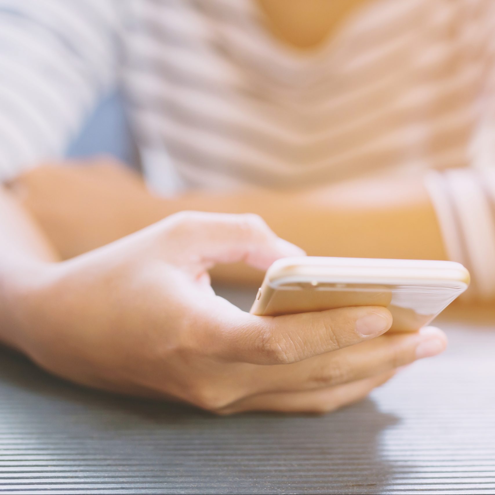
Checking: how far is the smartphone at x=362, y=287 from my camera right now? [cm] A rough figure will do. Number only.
24

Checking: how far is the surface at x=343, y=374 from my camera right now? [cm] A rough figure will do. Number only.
29

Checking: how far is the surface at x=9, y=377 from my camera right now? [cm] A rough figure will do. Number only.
33

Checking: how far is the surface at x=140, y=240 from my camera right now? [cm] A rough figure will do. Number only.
31

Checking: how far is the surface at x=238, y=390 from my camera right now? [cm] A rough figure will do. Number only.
29

